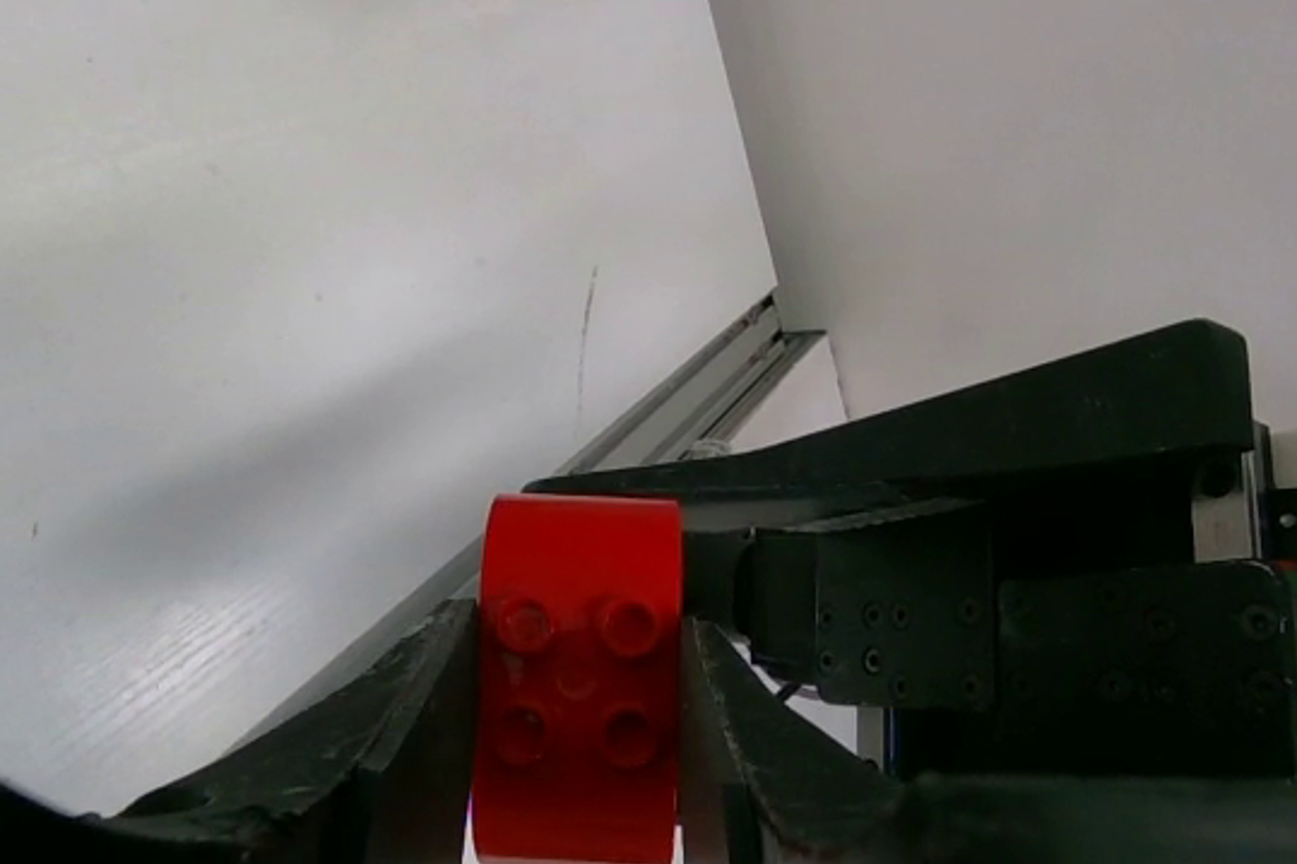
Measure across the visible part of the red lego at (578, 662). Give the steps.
Physical size ≈ 5.8 cm
Edge pixels: (572, 863), (584, 500)
Size in the image = √((584 - 572)² + (863 - 500)²) = 363 px
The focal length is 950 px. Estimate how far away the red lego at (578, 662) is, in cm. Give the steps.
Distance from the camera = focal length · physical size / size in the image = 950 · 5.8 / 363 = 15.2 cm
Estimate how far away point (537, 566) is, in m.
0.152
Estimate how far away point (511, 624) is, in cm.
14.7
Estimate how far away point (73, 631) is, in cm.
32.0
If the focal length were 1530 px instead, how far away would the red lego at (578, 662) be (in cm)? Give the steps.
Distance from the camera = focal length · physical size / size in the image = 1530 · 5.8 / 363 = 24.4 cm
